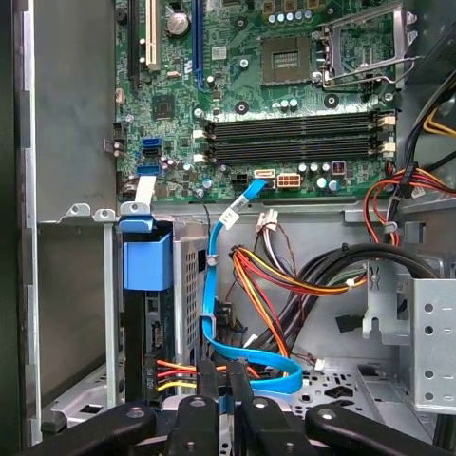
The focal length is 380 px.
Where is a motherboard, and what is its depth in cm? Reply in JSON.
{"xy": [226, 104], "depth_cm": 33.9}
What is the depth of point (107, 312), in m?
0.21
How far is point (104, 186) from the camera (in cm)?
34.7
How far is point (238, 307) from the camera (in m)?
0.35
